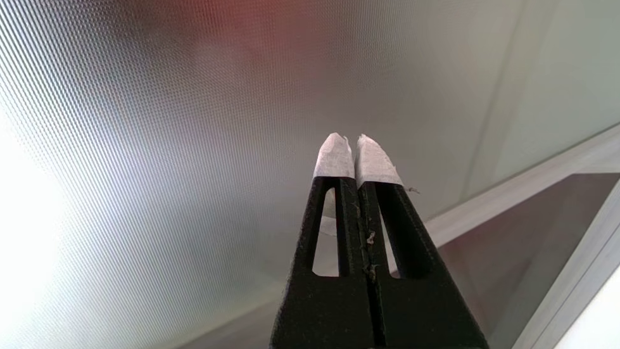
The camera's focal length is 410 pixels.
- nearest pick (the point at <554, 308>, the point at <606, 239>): the point at <606, 239>
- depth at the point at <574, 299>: 572 millimeters
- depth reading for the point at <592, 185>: 429 millimeters
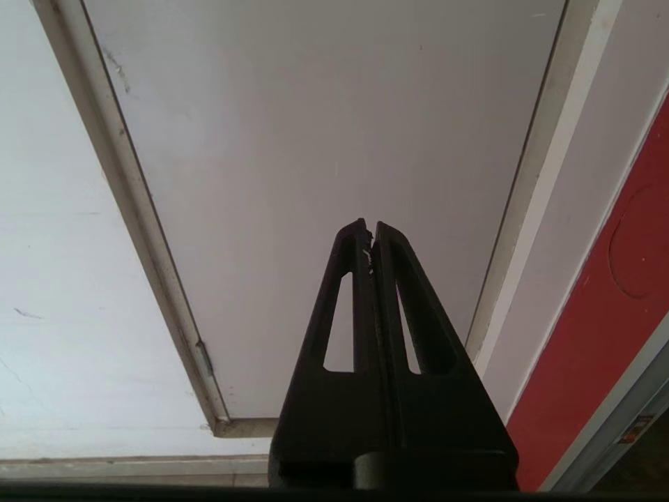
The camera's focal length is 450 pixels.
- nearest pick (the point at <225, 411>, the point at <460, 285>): the point at <460, 285>
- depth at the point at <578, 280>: 685 millimeters
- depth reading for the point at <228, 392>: 971 millimeters
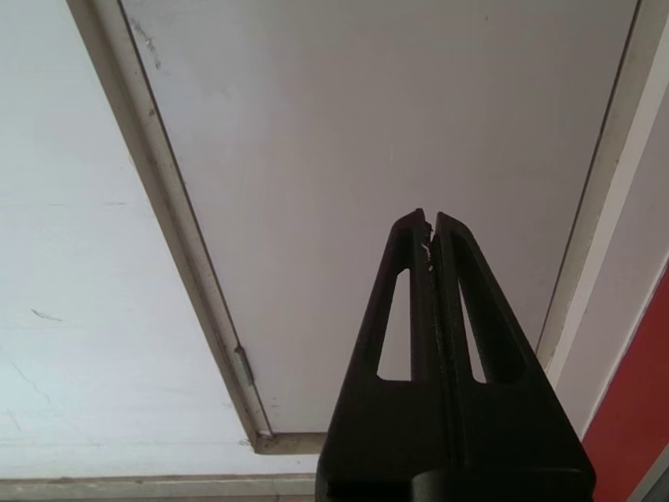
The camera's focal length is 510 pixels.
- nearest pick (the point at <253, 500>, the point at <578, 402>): the point at <578, 402>
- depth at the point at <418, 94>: 544 millimeters
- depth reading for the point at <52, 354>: 864 millimeters
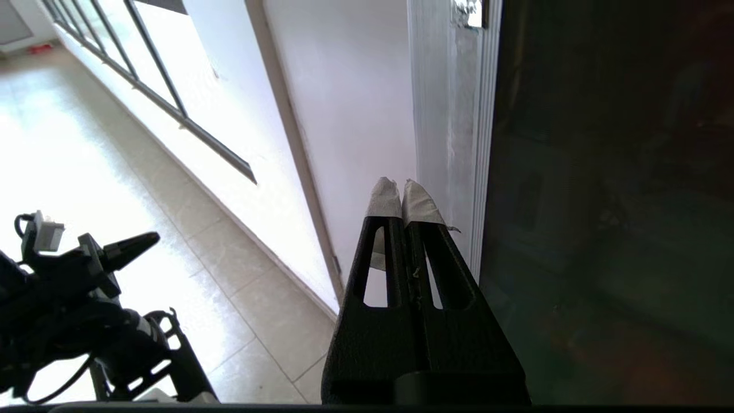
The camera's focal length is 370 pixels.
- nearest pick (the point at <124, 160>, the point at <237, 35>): the point at <237, 35>
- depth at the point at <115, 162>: 2751 millimeters
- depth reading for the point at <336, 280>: 1277 millimeters
